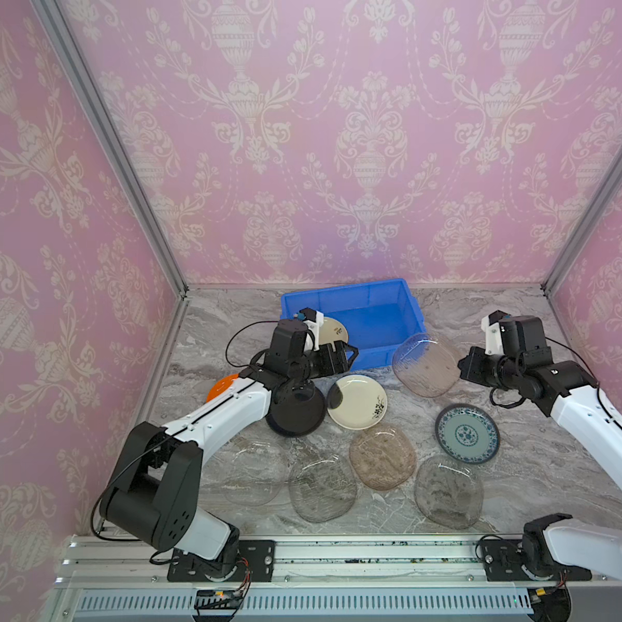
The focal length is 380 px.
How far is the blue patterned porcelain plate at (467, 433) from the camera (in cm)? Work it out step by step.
Opposite edges: (435, 433), (499, 433)
Actual size ≈ 15.1 cm
Size in pixels = 499 − 435 = 64 px
Distance = focal length × actual size / size in pixels = 380 × 15.1 / 64 = 89.7 cm
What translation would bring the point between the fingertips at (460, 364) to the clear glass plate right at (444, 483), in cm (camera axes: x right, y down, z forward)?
-2.8, 26.6, 1.8
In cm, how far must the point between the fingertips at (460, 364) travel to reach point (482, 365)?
10.8
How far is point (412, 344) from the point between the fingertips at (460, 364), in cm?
11.0
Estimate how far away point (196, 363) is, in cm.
106.2
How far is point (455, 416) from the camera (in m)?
0.949
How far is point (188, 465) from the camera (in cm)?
44.7
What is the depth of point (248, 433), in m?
0.929
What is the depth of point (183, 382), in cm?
102.3
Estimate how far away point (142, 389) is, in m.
1.063
